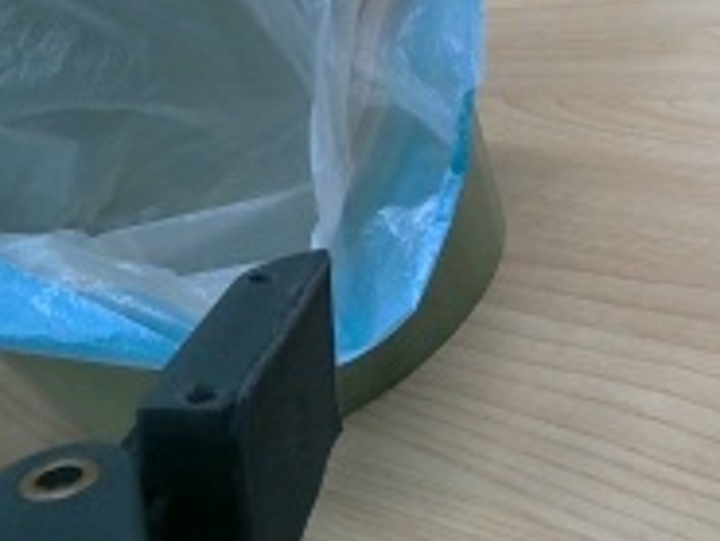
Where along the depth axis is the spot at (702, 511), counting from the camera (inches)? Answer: 6.7 in
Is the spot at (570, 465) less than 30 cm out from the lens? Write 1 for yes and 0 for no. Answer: 1
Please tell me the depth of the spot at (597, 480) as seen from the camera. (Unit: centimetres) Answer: 18.9 cm
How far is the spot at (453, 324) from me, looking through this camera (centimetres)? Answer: 25.4 cm
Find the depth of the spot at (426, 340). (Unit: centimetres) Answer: 24.8 cm
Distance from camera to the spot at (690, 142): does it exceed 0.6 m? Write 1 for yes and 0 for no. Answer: 0
